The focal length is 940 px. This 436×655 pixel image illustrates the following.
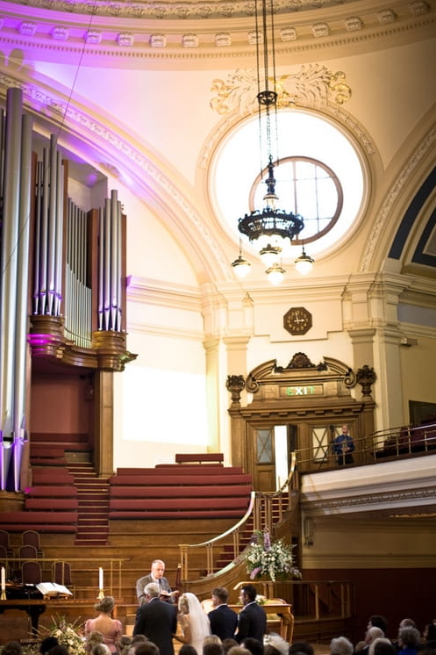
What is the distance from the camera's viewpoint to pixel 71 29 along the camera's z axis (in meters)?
19.1

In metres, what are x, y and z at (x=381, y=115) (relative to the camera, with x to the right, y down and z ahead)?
(3.43, -4.46, 19.97)

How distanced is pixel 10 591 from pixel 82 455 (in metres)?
7.56

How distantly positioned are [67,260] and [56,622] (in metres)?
7.76

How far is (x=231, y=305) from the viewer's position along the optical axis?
66.8 ft

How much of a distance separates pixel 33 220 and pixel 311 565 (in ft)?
26.6

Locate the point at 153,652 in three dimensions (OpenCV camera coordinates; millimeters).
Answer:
(-391, 1960, 5631)

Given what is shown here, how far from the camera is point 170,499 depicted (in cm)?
1680

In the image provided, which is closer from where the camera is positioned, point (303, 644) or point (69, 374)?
point (303, 644)

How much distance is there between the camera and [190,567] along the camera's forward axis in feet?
49.6

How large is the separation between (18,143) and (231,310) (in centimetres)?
584

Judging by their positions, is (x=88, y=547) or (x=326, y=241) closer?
(x=88, y=547)

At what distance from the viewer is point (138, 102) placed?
19934 mm

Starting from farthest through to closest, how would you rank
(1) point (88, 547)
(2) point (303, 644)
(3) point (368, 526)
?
1. (3) point (368, 526)
2. (1) point (88, 547)
3. (2) point (303, 644)

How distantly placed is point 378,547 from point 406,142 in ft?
27.2

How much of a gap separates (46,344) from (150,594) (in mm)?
9061

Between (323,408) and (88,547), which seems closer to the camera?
(88,547)

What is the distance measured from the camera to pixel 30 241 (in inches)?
676

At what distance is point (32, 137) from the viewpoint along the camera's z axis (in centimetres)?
1766

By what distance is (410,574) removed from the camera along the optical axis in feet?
58.6

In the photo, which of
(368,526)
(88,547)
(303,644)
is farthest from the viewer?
(368,526)

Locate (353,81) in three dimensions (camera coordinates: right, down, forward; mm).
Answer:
(2847, -5186, 20010)

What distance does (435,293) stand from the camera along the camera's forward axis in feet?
67.5
